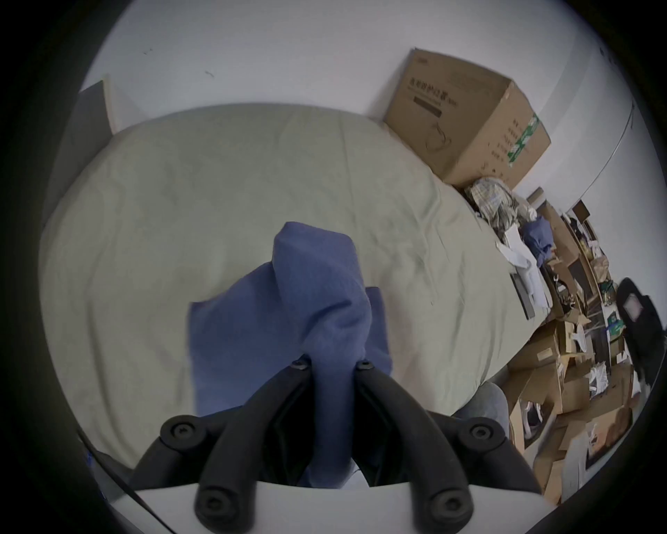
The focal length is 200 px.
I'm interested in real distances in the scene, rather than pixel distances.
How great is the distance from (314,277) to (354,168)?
1.433ft

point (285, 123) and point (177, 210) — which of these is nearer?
point (177, 210)

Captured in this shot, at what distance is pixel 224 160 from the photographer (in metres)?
0.37

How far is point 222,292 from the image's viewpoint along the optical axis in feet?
0.75

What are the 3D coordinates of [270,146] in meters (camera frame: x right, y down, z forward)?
(-0.165, -0.316, 0.435)

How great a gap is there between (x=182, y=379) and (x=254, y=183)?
351 millimetres

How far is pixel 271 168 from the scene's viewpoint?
1.258 feet

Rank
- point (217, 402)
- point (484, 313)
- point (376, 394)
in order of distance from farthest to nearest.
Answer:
1. point (484, 313)
2. point (217, 402)
3. point (376, 394)

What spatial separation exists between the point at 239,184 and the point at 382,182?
339mm

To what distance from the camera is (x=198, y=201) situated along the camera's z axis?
0.954 feet

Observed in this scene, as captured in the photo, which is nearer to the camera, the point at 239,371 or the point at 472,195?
the point at 239,371

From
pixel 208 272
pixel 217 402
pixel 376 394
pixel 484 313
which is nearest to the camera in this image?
pixel 376 394

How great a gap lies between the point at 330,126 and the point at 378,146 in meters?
0.20

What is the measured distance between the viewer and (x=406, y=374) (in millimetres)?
236

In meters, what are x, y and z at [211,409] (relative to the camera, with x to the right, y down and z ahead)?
(-0.133, 0.153, 0.150)

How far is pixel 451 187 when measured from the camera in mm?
610

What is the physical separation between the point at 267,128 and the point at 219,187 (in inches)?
13.24

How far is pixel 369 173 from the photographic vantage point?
47.0 cm

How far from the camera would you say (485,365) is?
274 millimetres

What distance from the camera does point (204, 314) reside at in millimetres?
199

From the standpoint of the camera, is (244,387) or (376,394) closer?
(376,394)

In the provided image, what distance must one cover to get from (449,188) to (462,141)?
183 mm

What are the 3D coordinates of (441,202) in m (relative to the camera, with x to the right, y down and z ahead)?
(0.319, -0.194, 0.508)
